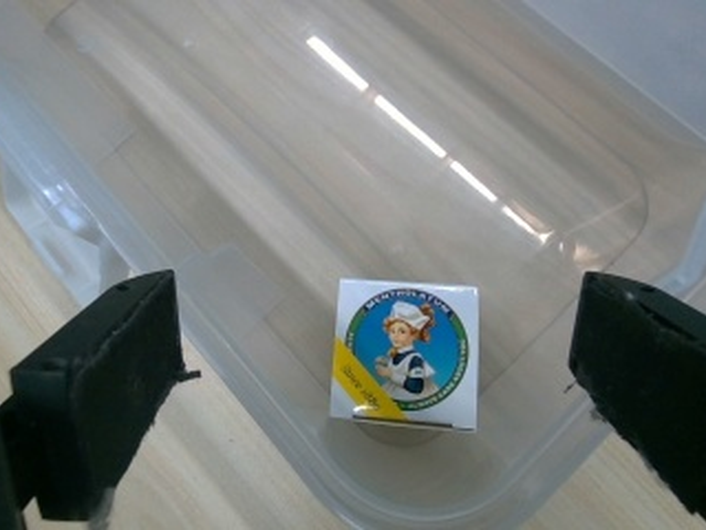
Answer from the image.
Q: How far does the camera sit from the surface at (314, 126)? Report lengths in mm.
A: 243 mm
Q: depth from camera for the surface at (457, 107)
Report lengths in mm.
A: 243 mm
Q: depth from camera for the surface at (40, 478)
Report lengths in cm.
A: 6.3 cm
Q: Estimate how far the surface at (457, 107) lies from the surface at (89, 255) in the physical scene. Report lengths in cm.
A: 18.2 cm
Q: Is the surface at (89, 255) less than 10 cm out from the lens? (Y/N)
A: N
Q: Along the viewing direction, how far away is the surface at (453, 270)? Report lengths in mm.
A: 225 mm
